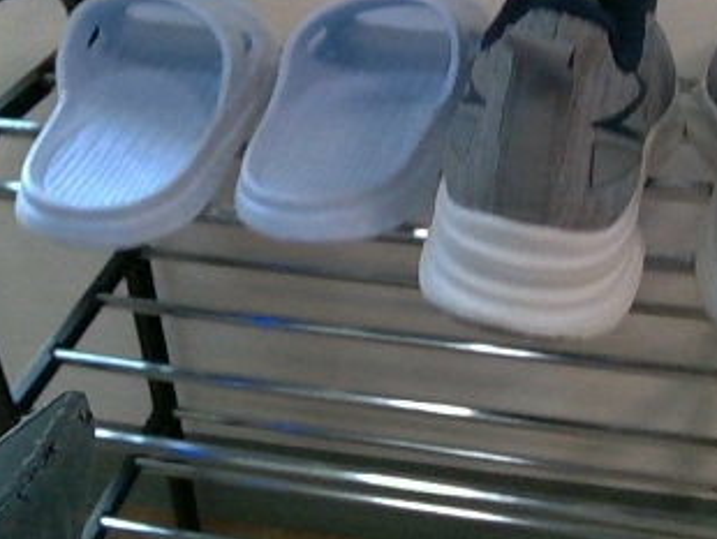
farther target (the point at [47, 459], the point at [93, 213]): The point at [93, 213].
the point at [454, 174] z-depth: 341 millimeters.
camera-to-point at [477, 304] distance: 332 millimeters.
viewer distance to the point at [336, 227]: 365 millimeters.
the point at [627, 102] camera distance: 318 millimeters.
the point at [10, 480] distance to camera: 84 millimeters.
